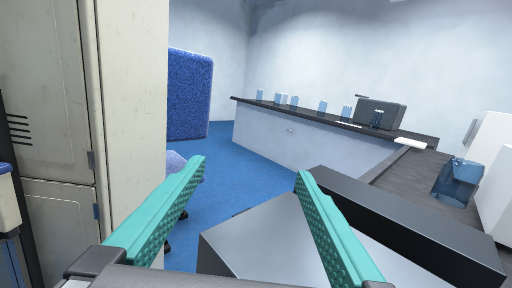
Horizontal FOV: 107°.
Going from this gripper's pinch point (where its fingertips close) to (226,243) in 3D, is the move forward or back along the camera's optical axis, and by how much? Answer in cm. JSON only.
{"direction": "forward", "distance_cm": 2.3}

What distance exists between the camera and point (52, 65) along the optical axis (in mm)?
275

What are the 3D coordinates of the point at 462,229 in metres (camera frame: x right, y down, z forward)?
(0.299, 0.124, 0.280)

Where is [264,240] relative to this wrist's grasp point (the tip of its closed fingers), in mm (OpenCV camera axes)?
(13, 77, 35)

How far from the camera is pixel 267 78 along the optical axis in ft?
16.955

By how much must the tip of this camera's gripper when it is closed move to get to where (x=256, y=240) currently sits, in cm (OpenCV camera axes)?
(0.5, 7.6, 3.3)

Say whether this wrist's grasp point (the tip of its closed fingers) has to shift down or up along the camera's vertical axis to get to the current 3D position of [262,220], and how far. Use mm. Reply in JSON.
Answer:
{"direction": "down", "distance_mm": 67}

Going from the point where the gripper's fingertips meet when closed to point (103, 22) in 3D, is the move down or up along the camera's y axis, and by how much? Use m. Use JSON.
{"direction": "up", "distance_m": 0.203}

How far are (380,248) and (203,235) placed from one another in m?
0.196

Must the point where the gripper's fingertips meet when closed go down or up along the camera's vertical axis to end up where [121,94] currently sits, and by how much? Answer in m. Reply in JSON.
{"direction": "up", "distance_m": 0.113}

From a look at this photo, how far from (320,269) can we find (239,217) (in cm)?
9.8

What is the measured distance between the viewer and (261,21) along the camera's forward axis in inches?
201.21

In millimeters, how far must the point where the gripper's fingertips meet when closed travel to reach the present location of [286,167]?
2900

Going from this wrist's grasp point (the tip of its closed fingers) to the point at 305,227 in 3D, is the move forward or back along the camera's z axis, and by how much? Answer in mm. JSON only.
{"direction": "forward", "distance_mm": 64}

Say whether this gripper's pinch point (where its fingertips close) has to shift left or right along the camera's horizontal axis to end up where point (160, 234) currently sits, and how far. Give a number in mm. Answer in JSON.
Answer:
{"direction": "left", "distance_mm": 39}

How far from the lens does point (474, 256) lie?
0.228 metres

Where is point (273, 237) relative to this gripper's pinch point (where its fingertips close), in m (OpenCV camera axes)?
(0.023, 0.076, 0.041)

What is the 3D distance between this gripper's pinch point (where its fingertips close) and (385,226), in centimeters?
24.5

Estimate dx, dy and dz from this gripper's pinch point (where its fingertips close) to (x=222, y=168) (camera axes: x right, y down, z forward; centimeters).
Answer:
(-45.3, 31.1, 246.6)

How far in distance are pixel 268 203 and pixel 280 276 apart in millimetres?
105
